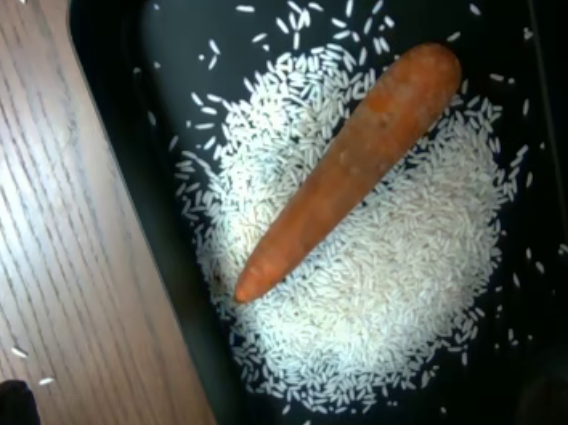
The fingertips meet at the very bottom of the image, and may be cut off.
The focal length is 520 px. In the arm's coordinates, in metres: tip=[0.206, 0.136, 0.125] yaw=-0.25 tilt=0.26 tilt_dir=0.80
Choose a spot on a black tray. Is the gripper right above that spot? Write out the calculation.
Black tray: at (563, 174)
Going straight down, the gripper lands at: (233, 229)
Error right in the image ~ 0.149 m
Error up in the image ~ 0.024 m
Image right, in the arm's axes = (cos(yaw), sin(yaw)) = (cos(-0.25), sin(-0.25)) = (0.969, -0.247)
Image up, in the arm's axes = (-sin(yaw), cos(yaw)) = (0.247, 0.969)
Move = error right * image right + error up * image up = 0.149 * (0.969, -0.247) + 0.024 * (0.247, 0.969) = (0.150, -0.014) m
Goal = tip + move = (0.206, 0.136) + (0.150, -0.014) = (0.356, 0.122) m
Length of the move = sqrt(0.150**2 + (-0.014)**2) = 0.151 m
Lined up (within 0.02 m)? 0.151 >= 0.02, so no
